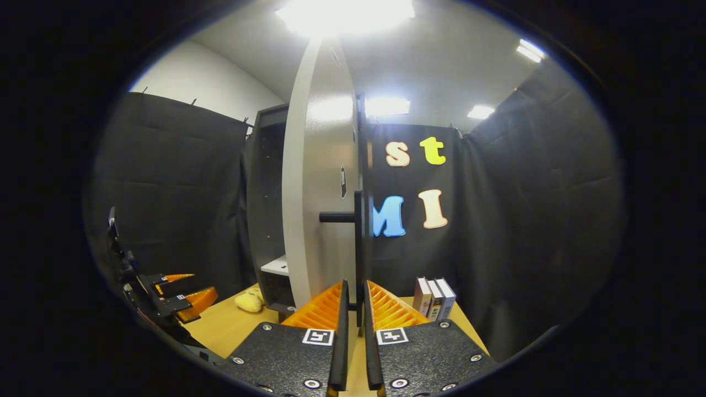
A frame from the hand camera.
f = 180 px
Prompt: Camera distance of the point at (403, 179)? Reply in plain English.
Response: From the lens, the point at (403, 179) is about 117.2 centimeters away.

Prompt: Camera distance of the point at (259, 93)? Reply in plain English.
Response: From the lens, the point at (259, 93) is about 188.6 centimeters away.

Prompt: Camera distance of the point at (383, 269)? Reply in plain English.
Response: From the lens, the point at (383, 269) is about 103.8 centimeters away.

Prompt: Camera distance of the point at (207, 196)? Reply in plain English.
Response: From the lens, the point at (207, 196) is about 97.6 centimeters away.

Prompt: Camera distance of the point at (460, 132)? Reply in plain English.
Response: From the lens, the point at (460, 132) is about 120.8 centimeters away.

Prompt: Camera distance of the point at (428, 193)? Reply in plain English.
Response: From the lens, the point at (428, 193) is about 111.6 centimeters away.

